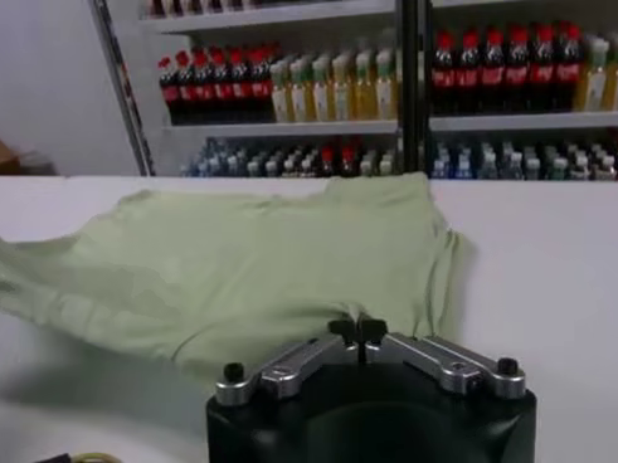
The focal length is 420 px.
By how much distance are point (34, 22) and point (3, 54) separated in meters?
0.307

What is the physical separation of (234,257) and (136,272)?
0.398 feet

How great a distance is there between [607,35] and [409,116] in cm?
65.9

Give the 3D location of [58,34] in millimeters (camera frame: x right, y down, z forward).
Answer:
(-1274, -1007, 2258)

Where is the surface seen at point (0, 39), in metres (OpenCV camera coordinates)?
(-1.620, -1.013, 2.364)

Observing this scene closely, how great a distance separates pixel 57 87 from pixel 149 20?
1278 mm

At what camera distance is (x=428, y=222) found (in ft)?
1.839

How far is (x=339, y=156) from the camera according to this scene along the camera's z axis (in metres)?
1.534

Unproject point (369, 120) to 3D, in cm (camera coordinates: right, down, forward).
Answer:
(20.3, -37.1, 138.2)

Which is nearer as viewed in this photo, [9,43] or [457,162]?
[457,162]

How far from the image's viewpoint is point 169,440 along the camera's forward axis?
0.327 meters

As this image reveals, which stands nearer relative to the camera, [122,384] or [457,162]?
[122,384]

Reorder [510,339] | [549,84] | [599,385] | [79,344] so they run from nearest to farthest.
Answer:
[599,385] → [510,339] → [79,344] → [549,84]

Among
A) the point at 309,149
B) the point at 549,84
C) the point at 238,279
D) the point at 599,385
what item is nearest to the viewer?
the point at 599,385

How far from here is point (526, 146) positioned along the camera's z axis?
1.390 meters

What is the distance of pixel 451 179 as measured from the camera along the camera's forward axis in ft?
4.488

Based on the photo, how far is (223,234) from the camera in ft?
2.007

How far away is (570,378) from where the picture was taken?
0.314 m

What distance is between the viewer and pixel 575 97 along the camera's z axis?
3.863 ft

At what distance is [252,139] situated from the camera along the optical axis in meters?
1.779

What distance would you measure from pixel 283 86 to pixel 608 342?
1.282m

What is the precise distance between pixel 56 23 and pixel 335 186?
7.353 ft

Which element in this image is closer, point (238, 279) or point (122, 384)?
point (122, 384)
